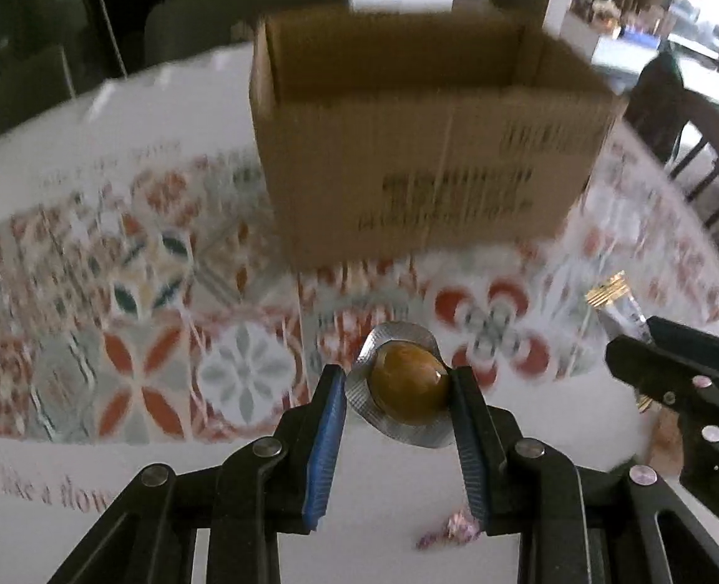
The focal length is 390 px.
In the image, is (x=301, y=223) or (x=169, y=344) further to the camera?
(x=169, y=344)

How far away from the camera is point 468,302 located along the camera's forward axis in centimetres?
27.8

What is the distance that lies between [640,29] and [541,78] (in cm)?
231.3

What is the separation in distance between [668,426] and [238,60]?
2.219ft

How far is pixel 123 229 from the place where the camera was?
12.86 inches

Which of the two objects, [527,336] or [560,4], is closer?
[527,336]

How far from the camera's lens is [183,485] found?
2.86 inches

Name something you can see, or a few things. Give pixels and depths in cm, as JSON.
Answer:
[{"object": "open cardboard box", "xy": [427, 131], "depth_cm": 18.5}, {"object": "silver blister pack", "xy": [405, 387], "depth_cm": 11.2}, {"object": "pink wrapped candy", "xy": [452, 528], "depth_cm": 19.7}]

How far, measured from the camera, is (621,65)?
1599mm

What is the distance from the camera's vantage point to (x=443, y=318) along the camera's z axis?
273 millimetres

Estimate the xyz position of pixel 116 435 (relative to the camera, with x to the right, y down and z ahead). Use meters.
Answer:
(-0.184, 0.107, 0.230)

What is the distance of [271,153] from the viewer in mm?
184

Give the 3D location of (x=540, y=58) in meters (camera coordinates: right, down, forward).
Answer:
(0.149, -0.198, 0.254)

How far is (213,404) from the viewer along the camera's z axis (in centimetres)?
24.4

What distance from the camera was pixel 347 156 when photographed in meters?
0.194

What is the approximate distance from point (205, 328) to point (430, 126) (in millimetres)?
210

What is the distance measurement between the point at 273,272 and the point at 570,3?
8.564 ft

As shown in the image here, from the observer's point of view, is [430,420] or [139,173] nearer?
[430,420]
